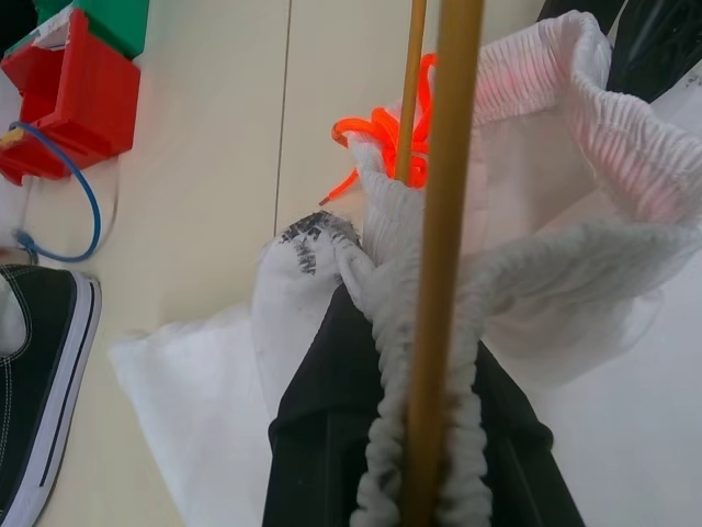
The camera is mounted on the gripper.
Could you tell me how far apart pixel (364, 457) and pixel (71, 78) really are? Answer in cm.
about 45.6 centimetres
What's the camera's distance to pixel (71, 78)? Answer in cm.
about 38.6 centimetres
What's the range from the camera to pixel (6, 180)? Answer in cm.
about 50.1 centimetres
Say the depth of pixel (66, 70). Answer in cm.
about 38.3 centimetres
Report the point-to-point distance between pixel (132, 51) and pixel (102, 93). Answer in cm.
about 8.7 centimetres
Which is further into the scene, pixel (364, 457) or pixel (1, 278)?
pixel (1, 278)
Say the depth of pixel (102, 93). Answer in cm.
about 41.6 centimetres
